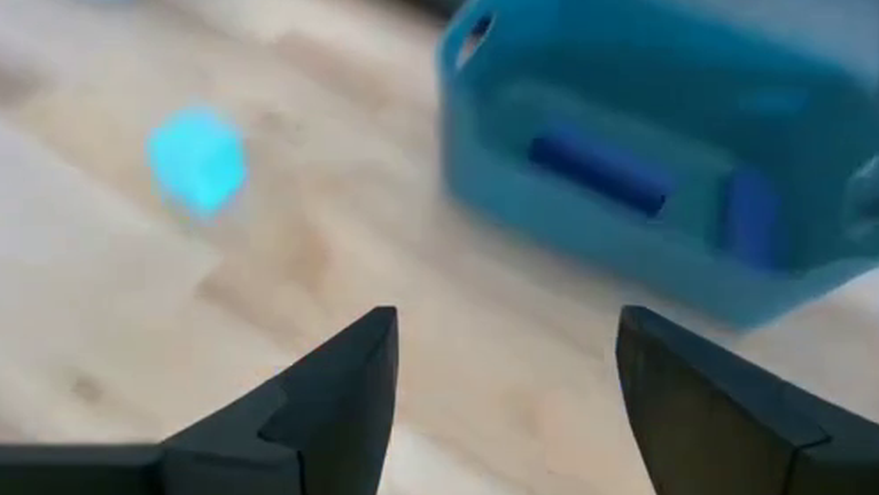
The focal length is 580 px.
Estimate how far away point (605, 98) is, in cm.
34.2
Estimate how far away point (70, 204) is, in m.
0.261
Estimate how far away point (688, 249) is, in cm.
22.7
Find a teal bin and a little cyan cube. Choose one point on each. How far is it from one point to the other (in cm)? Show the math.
Teal bin: pixel (576, 52), depth ≈ 33.2 cm
Little cyan cube: pixel (197, 160), depth ≈ 25.0 cm
Difference in the image plane ≈ 19.6 cm
Depth difference = 33.2 - 25.0 = 8.2 cm
Straight-line distance = √(difference in the image plane² + depth difference²) = √(19.6² + 8.2²) = 21.2 cm
